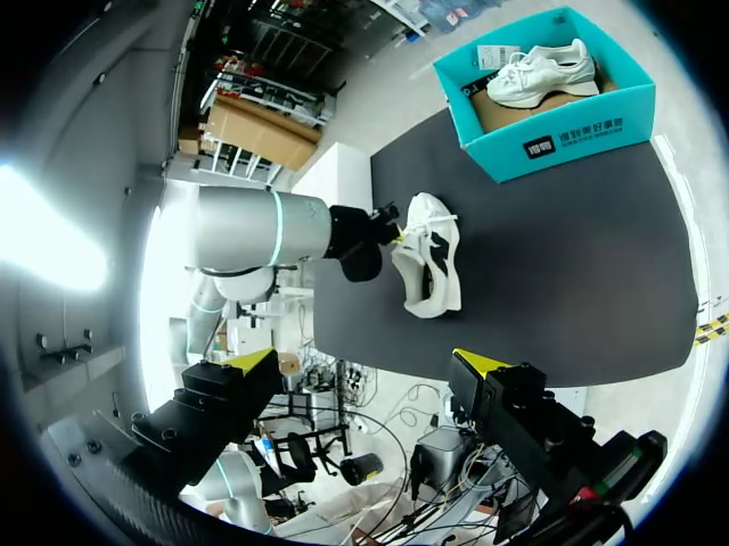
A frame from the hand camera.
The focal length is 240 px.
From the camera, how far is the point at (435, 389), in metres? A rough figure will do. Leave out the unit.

1.3

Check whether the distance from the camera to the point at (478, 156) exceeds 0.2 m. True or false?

true

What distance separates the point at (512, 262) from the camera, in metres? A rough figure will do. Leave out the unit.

0.4

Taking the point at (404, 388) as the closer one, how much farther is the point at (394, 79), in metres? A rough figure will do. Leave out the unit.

0.5

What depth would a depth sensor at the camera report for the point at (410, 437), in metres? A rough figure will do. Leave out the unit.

1.4

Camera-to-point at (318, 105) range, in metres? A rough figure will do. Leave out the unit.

3.0

